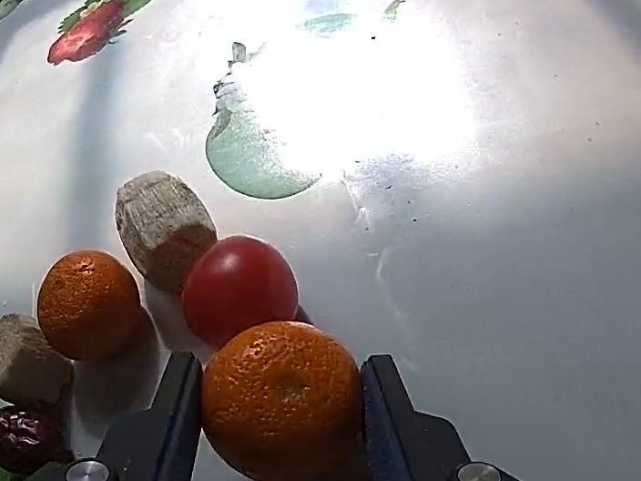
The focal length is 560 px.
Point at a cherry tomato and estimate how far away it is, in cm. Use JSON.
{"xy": [240, 286], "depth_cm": 13.6}
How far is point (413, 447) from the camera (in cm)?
8.3
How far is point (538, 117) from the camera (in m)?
0.153
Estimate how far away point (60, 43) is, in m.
0.314
